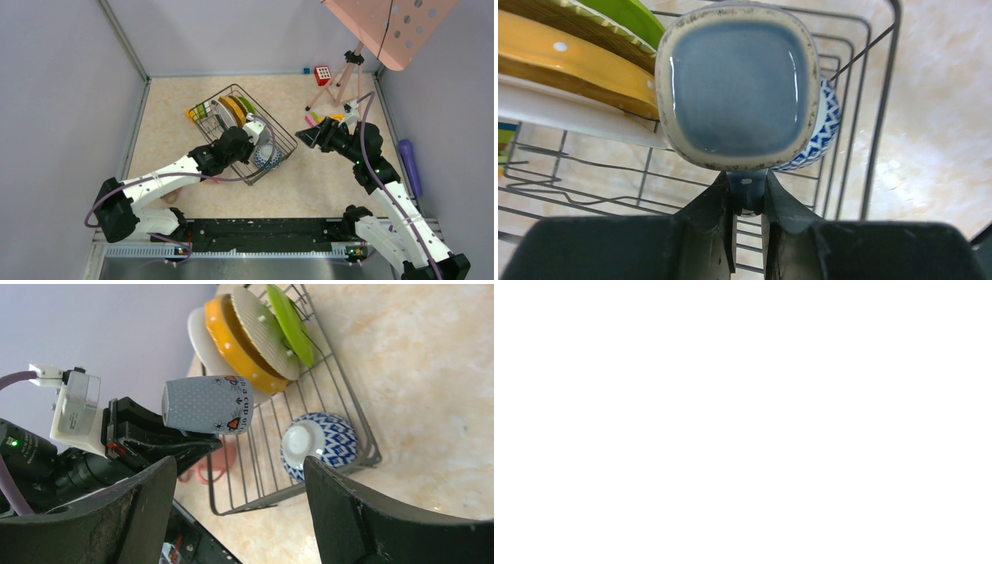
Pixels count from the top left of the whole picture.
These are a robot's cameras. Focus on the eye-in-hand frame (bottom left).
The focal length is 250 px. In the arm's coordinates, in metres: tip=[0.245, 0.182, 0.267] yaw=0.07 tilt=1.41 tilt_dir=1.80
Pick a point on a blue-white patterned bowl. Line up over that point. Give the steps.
Blue-white patterned bowl: at (321, 442)
Going straight down, the gripper lands at: (389, 509)
Error right in the image ≈ -0.040 m
Error up in the image ≈ 0.078 m
Image right, in the arm's axes = (cos(yaw), sin(yaw)) = (cos(0.07), sin(0.07)) = (0.998, 0.070)
Image up, in the arm's axes = (-sin(yaw), cos(yaw)) = (-0.070, 0.998)
Move = error right × image right + error up × image up = -0.040 × (0.998, 0.070) + 0.078 × (-0.070, 0.998) = (-0.045, 0.075) m
Goal = tip + move = (0.245, 0.182) + (-0.045, 0.075) = (0.200, 0.257) m
Distance to move = √((-0.045)² + 0.075²) = 0.087 m
Lined up before moving (within 0.02 m)? 0.087 ≥ 0.02, so no
